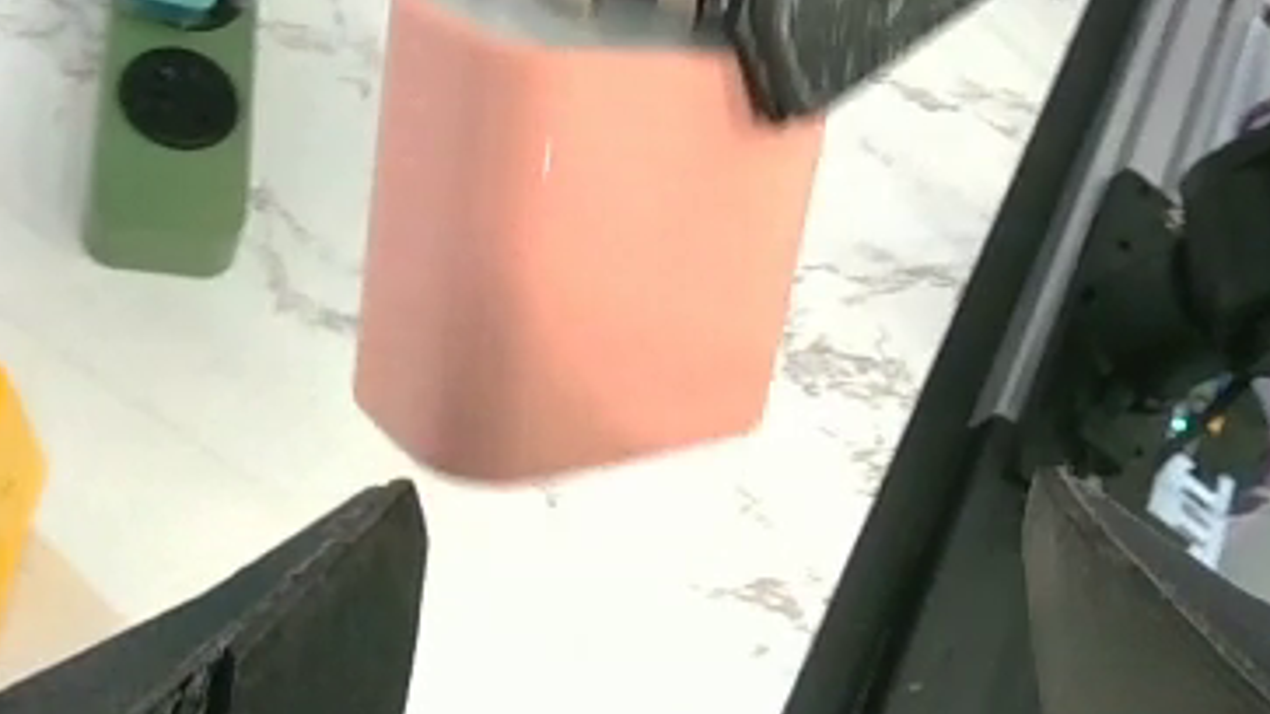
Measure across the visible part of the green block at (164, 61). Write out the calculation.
True size ≈ 4.4 cm
Edges: (108, 56), (254, 70)
Size in the image = √((254 - 108)² + (70 - 56)²) = 147 px
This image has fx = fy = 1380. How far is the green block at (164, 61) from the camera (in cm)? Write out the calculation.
Depth = focal length · true size / size in the image = 1380 · 4.4 / 147 = 41.3 cm
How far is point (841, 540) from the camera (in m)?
0.530
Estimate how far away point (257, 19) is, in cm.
45.9
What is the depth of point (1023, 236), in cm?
64.9
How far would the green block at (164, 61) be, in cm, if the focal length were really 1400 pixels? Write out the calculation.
Depth = focal length · true size / size in the image = 1400 · 4.4 / 147 = 41.9 cm
